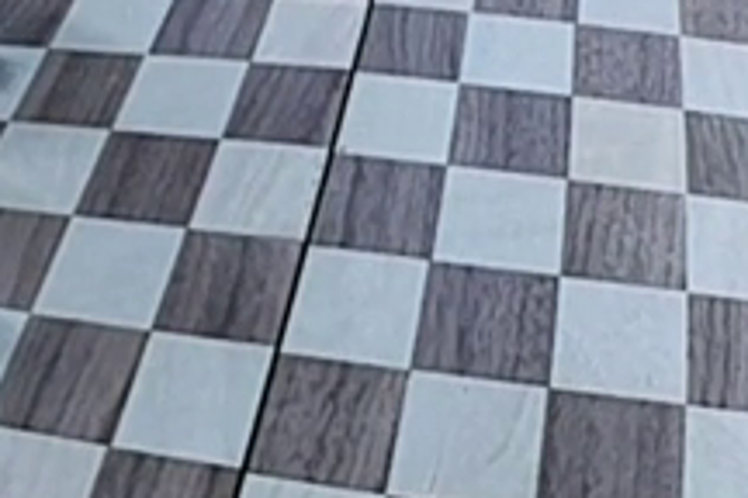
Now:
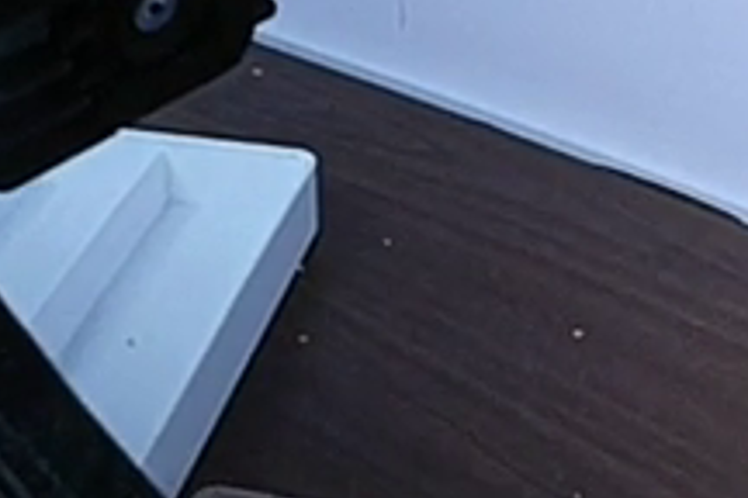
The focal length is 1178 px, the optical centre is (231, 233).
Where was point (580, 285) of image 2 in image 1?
out of view
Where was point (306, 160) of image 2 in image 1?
out of view
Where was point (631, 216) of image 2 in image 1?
out of view
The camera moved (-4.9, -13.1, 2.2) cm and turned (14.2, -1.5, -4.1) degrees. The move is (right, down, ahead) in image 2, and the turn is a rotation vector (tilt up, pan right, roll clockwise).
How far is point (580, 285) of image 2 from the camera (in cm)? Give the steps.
Same point in image 1: out of view, so can't triangulate
Depth ≈ 54.0 cm
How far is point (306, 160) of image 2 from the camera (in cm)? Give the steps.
Same point in image 1: out of view, so can't triangulate
Depth ≈ 57.2 cm
